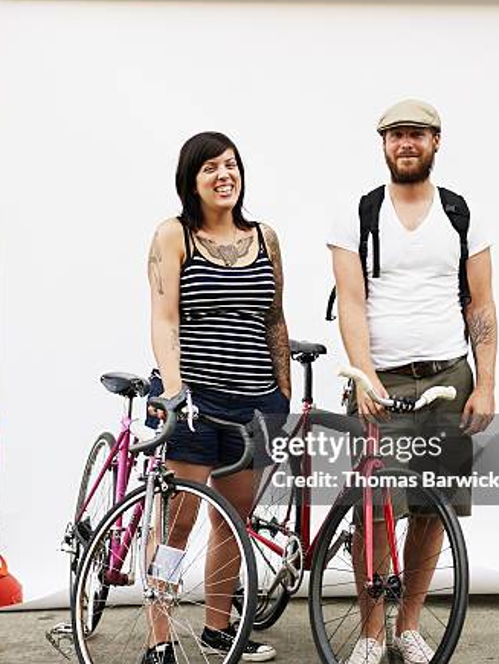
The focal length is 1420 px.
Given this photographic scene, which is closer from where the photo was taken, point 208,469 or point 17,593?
point 208,469

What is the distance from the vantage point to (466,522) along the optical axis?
19.6 feet

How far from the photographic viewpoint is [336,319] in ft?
19.3

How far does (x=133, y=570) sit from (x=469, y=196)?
7.00 feet

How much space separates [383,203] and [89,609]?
1.72m

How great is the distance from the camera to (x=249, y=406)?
4.95 metres

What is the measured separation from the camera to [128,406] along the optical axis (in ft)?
16.7

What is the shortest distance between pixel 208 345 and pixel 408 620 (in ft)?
3.91

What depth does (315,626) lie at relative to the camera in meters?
4.72

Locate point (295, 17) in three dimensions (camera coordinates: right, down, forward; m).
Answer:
(0.19, -1.30, 5.86)

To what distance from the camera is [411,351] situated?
4.91 m

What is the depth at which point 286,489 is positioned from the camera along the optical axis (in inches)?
212

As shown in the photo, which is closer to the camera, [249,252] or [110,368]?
[249,252]

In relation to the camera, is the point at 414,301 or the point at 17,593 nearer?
the point at 414,301

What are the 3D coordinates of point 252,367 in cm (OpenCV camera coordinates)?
(1, 12, 496)

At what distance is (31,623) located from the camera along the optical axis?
5.76 m

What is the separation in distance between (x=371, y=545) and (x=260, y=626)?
103 centimetres

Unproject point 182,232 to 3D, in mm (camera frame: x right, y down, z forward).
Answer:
(-232, -342, 4912)

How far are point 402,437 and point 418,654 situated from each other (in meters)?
0.75

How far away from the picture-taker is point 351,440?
16.1 ft

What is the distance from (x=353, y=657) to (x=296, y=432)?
2.72 ft
